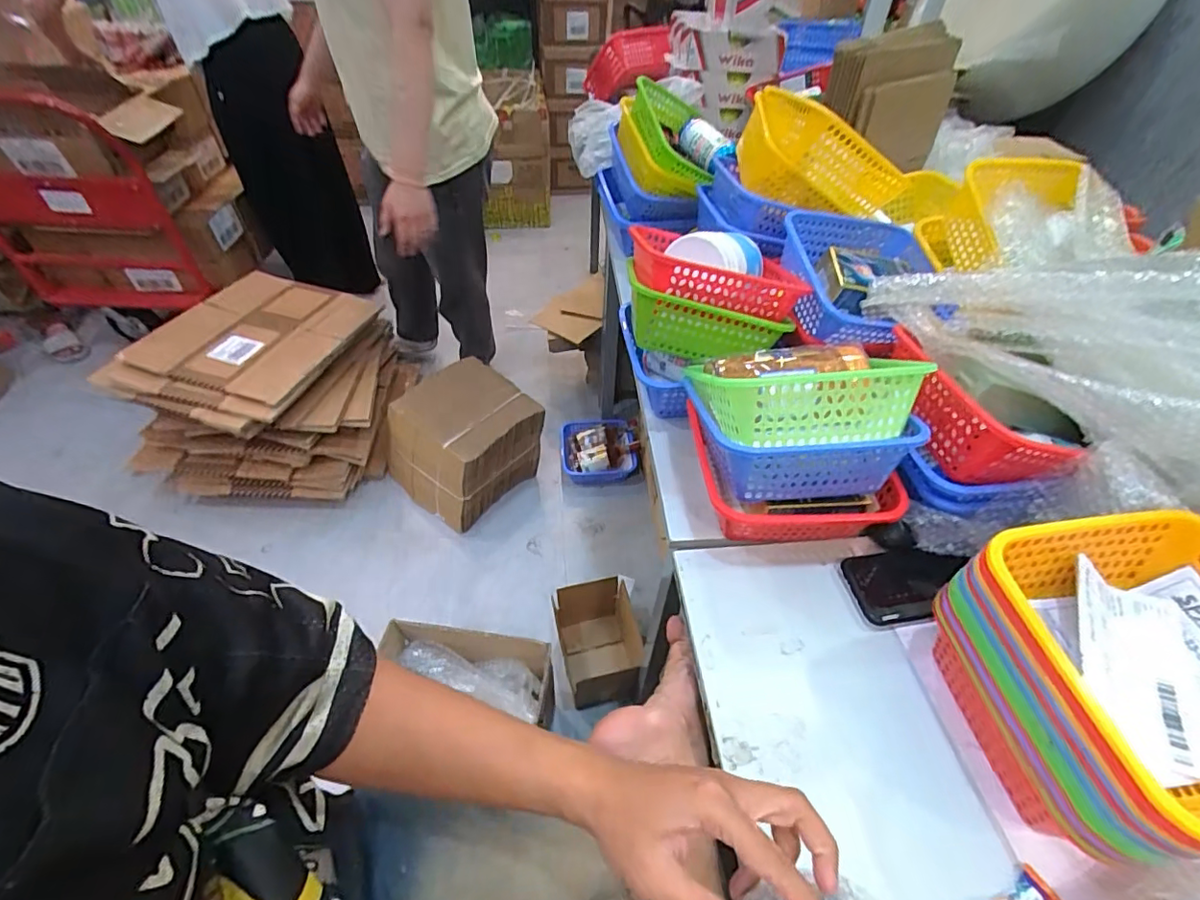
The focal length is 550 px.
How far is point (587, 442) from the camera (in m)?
1.677
